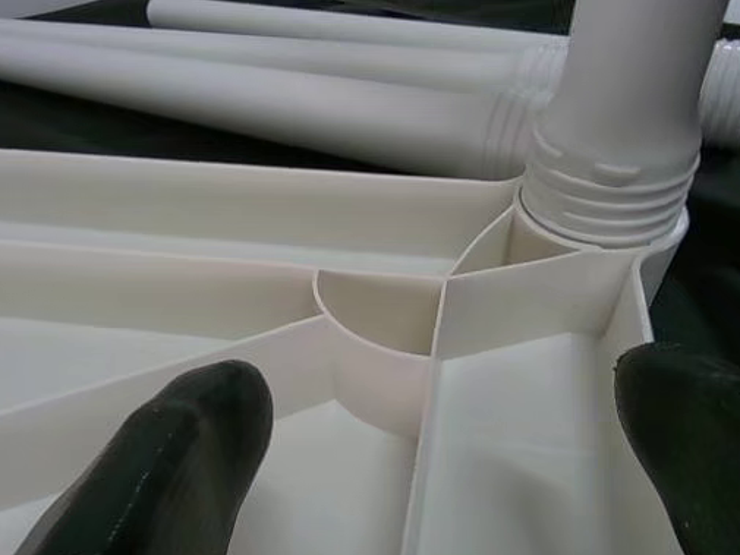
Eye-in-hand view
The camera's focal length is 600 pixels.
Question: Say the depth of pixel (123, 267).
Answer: Roughly 184 mm.

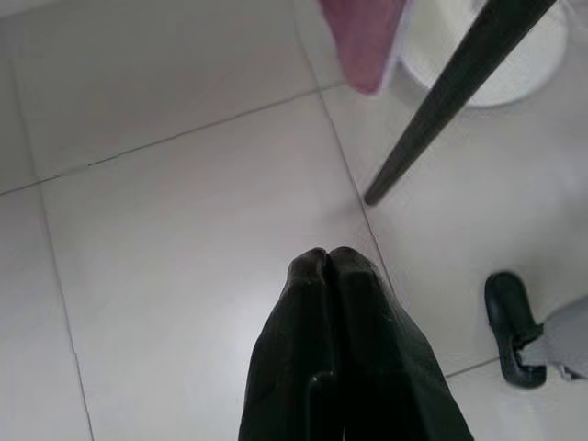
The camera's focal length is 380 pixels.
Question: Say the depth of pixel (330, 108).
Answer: Roughly 714 mm.

